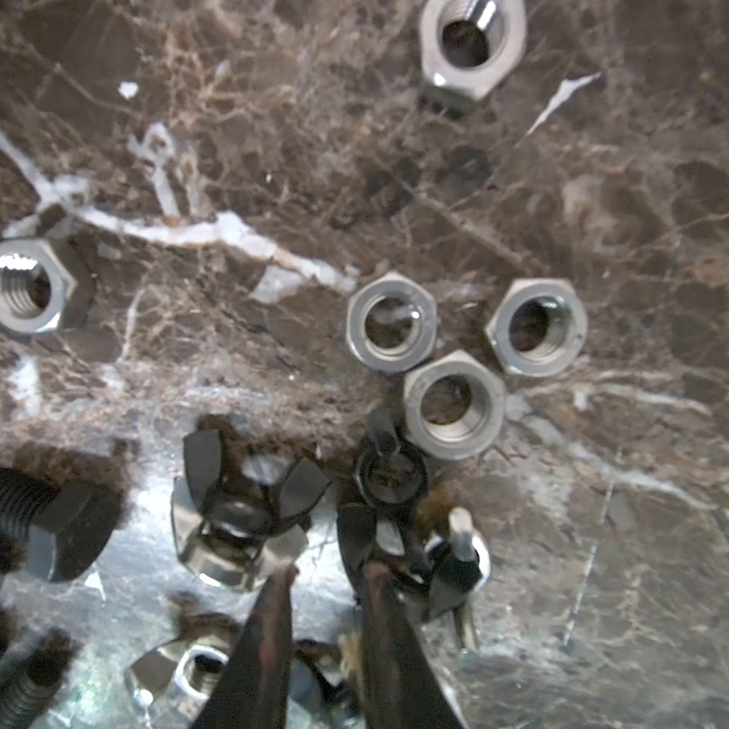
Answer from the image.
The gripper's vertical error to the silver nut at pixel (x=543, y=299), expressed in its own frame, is 6 centimeters up.
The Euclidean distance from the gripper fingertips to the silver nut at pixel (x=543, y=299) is 8 centimeters.
